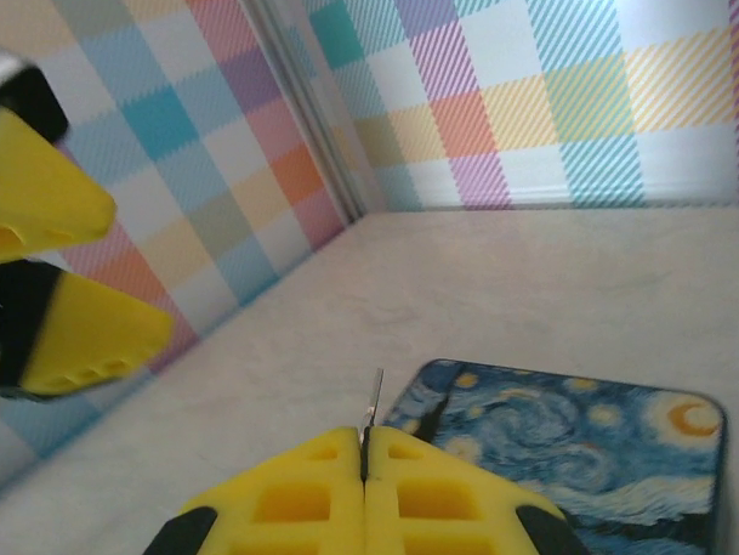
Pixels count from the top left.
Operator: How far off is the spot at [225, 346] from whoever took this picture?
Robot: 660 mm.
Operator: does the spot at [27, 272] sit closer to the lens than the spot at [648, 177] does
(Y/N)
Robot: Y.
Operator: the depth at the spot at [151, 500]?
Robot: 446 mm.
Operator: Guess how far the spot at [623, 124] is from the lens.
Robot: 524 mm.
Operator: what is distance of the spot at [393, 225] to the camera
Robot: 788 mm.
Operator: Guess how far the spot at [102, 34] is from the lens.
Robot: 634 mm.
